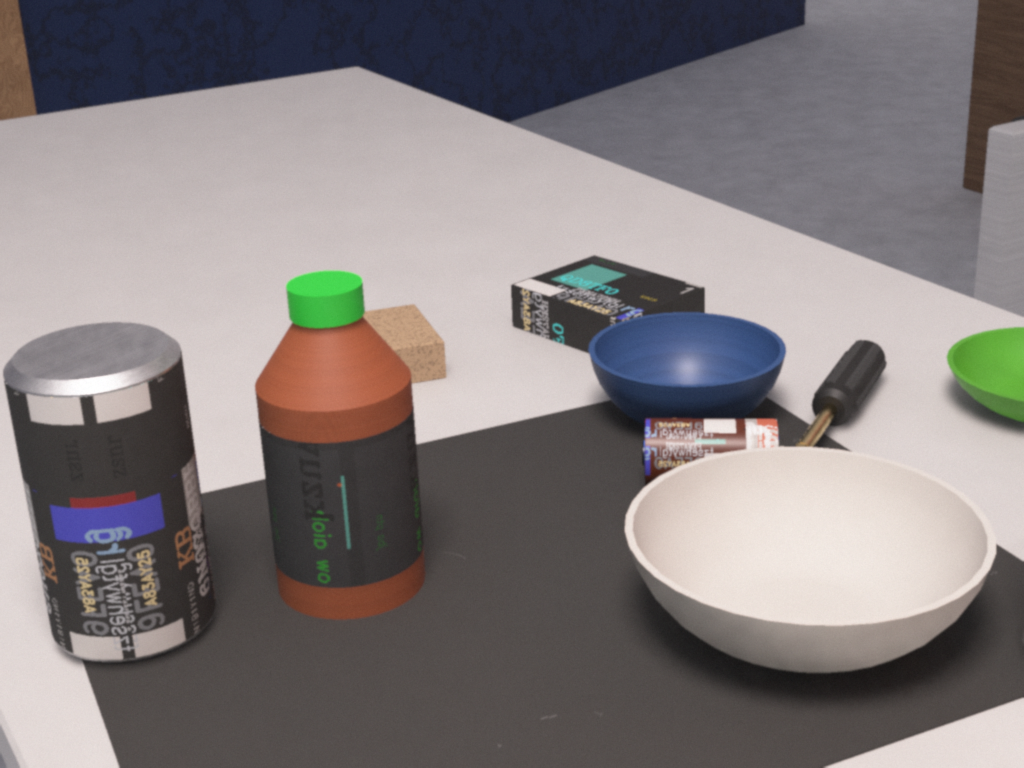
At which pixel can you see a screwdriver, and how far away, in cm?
(845,388), 75.9 cm

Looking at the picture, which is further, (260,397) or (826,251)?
(826,251)

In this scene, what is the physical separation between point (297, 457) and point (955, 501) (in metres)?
0.262

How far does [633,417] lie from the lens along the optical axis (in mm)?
759

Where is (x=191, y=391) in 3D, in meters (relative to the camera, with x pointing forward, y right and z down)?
(0.842, -0.179, 0.004)

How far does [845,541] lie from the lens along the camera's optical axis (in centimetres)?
63.4

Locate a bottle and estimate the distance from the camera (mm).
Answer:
(340,457), 587 mm

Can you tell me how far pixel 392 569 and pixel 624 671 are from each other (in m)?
0.106

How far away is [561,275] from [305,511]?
352mm

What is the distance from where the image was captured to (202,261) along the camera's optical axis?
1051 mm

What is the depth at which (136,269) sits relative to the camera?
1040 millimetres

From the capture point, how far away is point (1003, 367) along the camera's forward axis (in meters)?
0.808

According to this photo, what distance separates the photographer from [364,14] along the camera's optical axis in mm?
3755

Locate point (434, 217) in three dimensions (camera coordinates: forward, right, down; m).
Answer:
(1.125, -0.058, -0.124)

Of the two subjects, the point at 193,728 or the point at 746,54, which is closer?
the point at 193,728

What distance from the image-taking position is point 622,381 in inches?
29.06

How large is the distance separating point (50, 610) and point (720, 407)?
32.5 centimetres

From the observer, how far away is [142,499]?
0.566m
